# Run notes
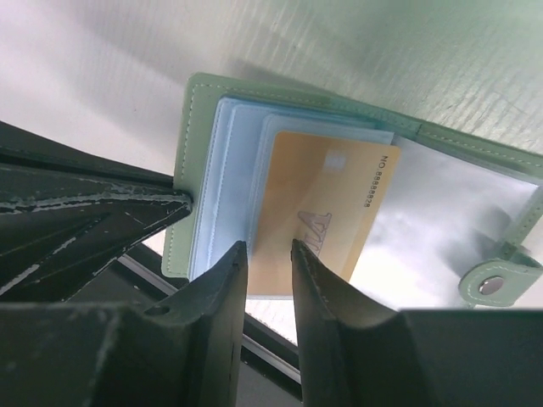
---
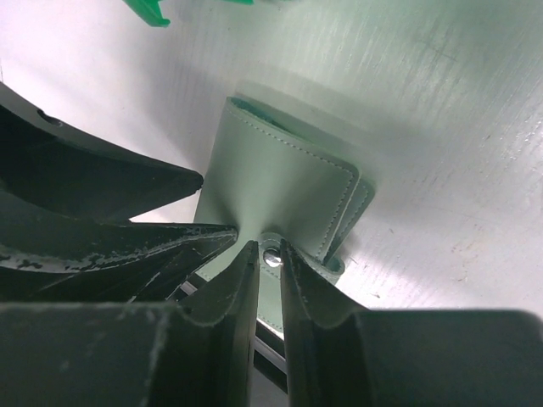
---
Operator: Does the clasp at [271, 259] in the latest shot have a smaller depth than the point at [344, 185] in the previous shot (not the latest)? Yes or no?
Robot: no
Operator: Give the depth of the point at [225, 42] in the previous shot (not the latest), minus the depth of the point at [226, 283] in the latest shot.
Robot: 0.062 metres
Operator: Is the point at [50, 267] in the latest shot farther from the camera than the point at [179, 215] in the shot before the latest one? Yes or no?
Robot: no
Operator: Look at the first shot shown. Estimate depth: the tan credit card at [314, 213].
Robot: ~0.147 metres
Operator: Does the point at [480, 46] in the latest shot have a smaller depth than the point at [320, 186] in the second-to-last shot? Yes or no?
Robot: yes
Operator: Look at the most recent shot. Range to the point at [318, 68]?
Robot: ~0.141 metres
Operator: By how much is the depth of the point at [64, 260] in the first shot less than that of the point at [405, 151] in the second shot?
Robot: 0.025 metres
